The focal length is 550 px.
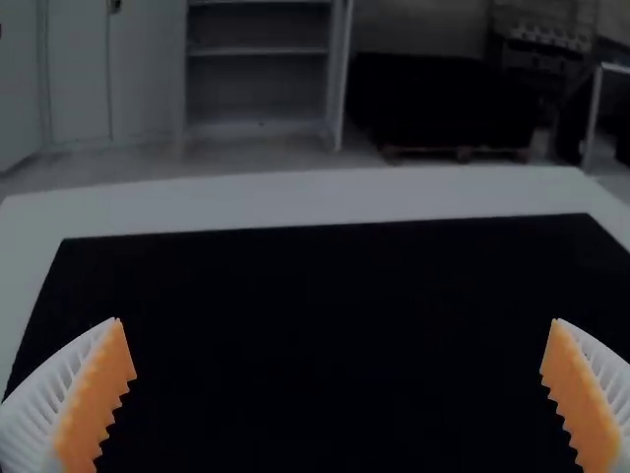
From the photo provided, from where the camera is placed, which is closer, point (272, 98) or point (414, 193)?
point (414, 193)

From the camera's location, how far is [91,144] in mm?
3292

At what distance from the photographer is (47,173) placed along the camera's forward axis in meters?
2.905

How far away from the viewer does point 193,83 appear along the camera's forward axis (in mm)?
3638

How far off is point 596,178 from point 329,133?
5.915ft

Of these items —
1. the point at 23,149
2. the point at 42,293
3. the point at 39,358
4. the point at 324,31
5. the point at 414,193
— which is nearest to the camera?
the point at 39,358

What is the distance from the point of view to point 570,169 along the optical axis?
49.44 inches

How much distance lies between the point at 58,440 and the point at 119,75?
353.3cm

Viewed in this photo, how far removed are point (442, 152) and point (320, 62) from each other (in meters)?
1.162

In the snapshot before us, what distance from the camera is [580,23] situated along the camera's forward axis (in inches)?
152.28

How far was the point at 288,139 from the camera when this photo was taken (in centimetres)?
352.0

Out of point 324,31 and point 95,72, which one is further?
point 324,31

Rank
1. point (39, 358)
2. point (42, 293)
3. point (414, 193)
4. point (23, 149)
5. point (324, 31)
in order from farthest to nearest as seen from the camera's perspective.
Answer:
point (324, 31)
point (23, 149)
point (414, 193)
point (42, 293)
point (39, 358)

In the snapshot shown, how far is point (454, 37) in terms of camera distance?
3929 millimetres

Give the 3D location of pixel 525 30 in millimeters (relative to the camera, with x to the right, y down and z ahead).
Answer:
(1416, -1684, 3701)

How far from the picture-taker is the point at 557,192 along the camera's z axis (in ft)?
3.647

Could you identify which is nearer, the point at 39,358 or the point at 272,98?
the point at 39,358

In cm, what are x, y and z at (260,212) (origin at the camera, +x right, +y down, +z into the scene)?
(-14.5, -5.9, 93.6)

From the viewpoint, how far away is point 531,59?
12.603 feet

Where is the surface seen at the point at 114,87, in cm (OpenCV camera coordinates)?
(-150.9, -104.7, 314.2)

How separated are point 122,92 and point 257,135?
0.998 m

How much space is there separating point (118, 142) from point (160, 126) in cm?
32.2

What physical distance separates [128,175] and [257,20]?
57.42 inches
